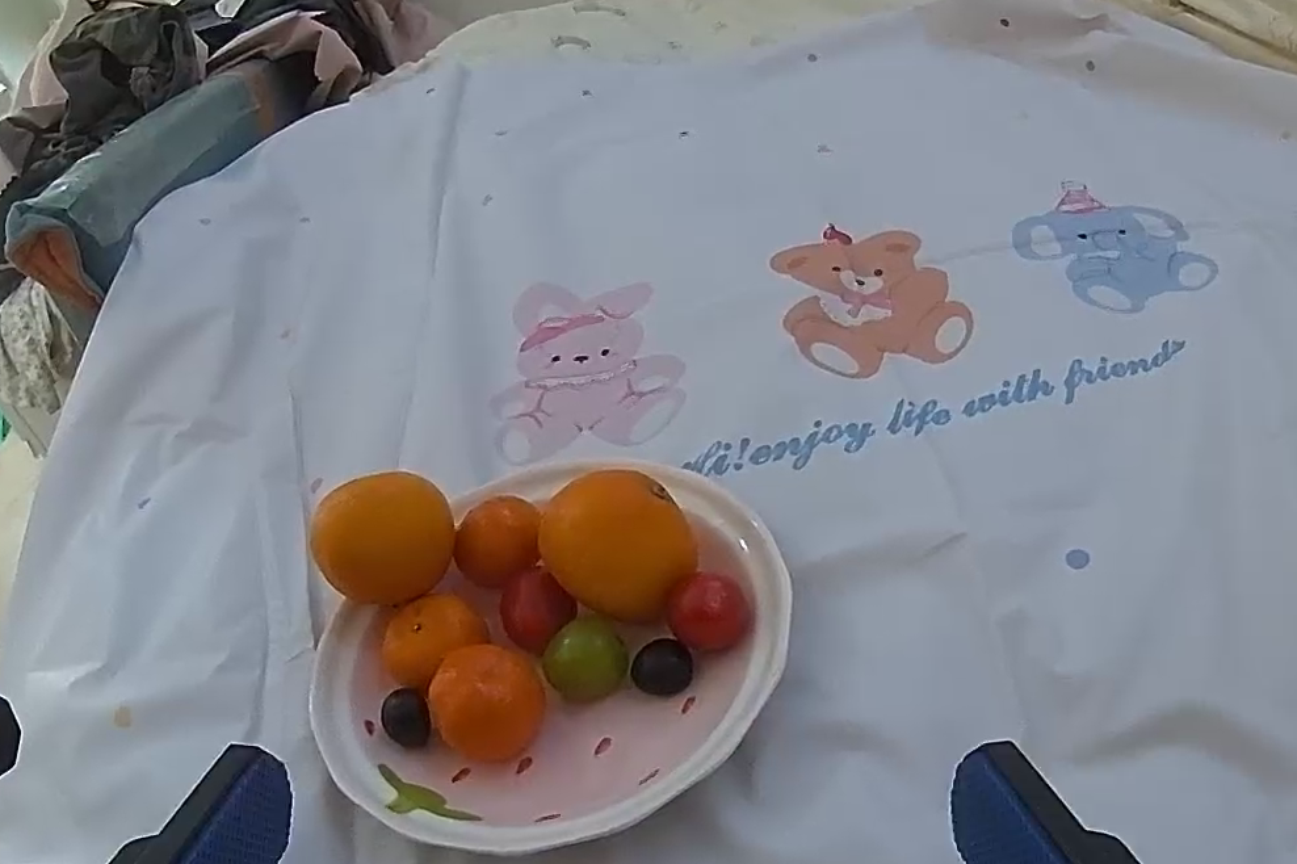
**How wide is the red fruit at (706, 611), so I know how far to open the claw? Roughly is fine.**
Approximately 31 mm.

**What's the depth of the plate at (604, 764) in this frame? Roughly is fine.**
Approximately 290 mm.

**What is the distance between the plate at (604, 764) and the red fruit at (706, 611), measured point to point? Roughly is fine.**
Approximately 68 mm.

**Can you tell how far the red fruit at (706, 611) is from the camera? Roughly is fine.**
Approximately 298 mm.

